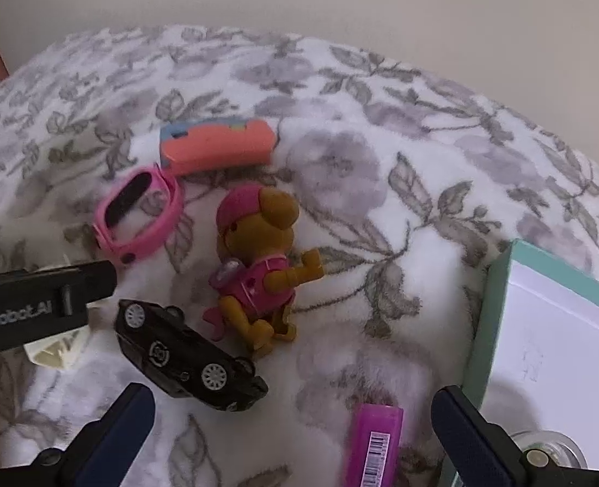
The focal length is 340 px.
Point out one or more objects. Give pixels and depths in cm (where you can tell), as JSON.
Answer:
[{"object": "hair clip", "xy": [58, 347], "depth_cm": 13.5}, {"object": "round tin", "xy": [552, 455]}, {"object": "purple tube", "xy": [368, 482], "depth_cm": 10.7}, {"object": "watch", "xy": [136, 214], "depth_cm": 19.4}, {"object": "teal-rimmed box", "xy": [497, 307], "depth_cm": 13.1}, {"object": "dog", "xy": [261, 269], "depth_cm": 14.5}]

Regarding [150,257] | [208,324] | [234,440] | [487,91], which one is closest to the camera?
[234,440]

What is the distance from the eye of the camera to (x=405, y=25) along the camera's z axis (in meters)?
0.282

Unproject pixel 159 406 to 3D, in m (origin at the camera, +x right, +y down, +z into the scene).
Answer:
(-0.066, 0.074, 0.133)

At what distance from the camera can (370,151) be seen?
0.214m

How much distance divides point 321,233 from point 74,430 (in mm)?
171

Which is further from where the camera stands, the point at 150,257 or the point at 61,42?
the point at 61,42

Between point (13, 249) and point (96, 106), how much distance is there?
6.86 inches

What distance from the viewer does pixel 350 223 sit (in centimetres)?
18.6

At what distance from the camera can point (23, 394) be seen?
0.426 feet

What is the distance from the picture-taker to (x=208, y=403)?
0.112 metres

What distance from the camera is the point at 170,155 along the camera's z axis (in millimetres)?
178

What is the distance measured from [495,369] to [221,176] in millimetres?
194

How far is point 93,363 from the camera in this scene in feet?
0.469

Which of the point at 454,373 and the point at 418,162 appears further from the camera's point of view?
the point at 418,162

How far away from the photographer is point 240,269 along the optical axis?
0.472ft

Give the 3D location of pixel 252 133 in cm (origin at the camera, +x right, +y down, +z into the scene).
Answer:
(-2.8, -6.9, 19.8)

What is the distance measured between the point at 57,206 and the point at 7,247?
5.2cm
